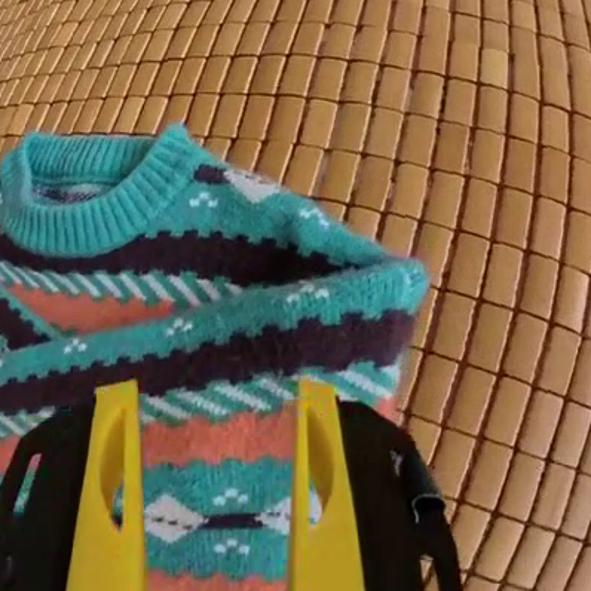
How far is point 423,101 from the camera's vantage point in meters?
0.29

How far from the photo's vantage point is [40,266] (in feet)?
0.96

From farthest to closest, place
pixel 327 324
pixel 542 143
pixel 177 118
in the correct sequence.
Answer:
pixel 177 118
pixel 542 143
pixel 327 324

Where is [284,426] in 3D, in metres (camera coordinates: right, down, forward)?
(-0.005, 0.068, 0.211)

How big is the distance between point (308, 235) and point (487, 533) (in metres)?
0.21

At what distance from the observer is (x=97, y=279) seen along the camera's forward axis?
0.29 meters

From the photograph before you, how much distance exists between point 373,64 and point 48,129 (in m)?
0.30

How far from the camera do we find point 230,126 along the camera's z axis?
1.021 feet

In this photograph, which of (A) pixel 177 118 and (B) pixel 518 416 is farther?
(A) pixel 177 118

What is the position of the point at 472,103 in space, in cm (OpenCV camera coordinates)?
(13.0, -14.1, 27.9)

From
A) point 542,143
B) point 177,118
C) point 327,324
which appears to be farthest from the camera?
point 177,118

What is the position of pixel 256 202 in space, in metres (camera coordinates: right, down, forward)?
(-0.024, -0.060, 0.266)

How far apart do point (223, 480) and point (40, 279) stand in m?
0.22

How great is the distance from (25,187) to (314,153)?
226 millimetres

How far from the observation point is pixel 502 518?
8.52 inches

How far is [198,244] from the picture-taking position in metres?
0.28

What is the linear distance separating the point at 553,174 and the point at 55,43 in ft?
1.62

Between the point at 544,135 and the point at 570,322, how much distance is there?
12.9cm

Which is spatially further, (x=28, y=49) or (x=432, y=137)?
(x=28, y=49)

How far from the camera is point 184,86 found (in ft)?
1.08

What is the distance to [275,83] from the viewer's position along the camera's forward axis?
0.31 m

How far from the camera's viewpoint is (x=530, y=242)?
25.2 cm

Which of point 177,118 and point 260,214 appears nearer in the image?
point 260,214
